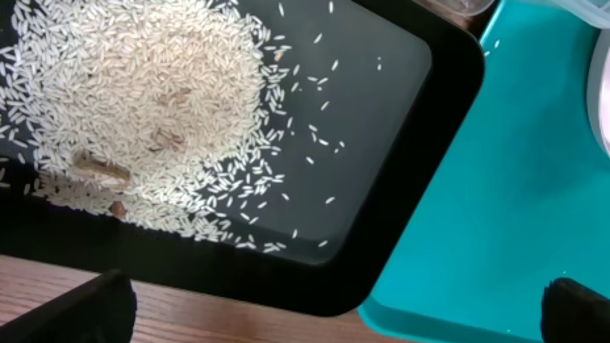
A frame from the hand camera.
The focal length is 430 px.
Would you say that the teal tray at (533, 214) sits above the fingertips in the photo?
Yes.

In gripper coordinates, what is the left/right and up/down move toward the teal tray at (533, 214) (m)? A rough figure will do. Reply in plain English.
Aligning the claw with the teal tray at (533, 214) in the gripper frame takes 0.15 meters to the right and 0.13 meters down.

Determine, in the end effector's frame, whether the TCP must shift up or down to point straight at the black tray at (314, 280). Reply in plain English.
For pointing at the black tray at (314, 280), the required vertical shift in the gripper's frame is down.

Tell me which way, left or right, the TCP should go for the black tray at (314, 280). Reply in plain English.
The black tray at (314, 280) lies to the gripper's left.

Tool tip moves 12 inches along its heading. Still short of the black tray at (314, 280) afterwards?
no

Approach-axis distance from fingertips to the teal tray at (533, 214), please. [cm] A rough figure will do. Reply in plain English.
The fingertips would draw even with the teal tray at (533, 214) after a forward move of 21 centimeters.

